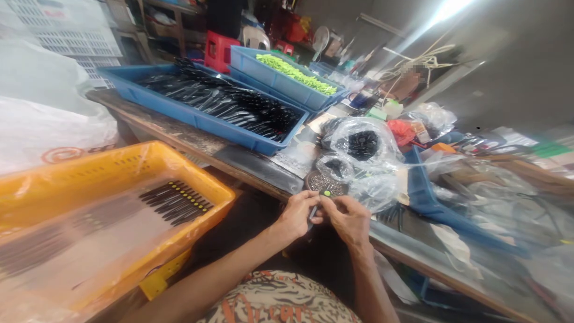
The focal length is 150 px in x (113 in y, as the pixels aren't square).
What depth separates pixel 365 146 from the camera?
1.627 ft

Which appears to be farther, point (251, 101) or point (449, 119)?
point (449, 119)

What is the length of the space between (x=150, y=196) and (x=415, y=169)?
96.3 cm

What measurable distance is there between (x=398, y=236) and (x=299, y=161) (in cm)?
33.0

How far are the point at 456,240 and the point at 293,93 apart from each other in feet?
2.43

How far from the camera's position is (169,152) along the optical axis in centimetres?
44.5

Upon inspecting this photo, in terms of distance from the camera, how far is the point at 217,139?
369 mm

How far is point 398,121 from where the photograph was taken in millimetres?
885

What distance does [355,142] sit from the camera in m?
0.51

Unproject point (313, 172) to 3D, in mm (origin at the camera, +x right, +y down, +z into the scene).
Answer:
(70, 40, 388)

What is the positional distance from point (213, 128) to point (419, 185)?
625 millimetres

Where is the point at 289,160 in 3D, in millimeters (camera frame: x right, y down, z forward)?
(8, -5, 408)

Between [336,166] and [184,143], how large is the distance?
1.250 ft

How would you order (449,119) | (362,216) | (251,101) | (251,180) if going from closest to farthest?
(362,216)
(251,180)
(251,101)
(449,119)

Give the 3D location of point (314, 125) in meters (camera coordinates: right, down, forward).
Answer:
(0.113, -0.199, 0.611)

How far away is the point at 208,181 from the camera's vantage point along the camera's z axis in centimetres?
43.6

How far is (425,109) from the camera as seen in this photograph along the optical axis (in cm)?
86.5

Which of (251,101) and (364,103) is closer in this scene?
(251,101)

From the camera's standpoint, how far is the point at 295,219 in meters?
0.23

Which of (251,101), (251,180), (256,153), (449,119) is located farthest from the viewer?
(449,119)

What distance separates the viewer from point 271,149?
363 millimetres

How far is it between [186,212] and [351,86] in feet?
4.26

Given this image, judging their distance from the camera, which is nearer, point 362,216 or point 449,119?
point 362,216
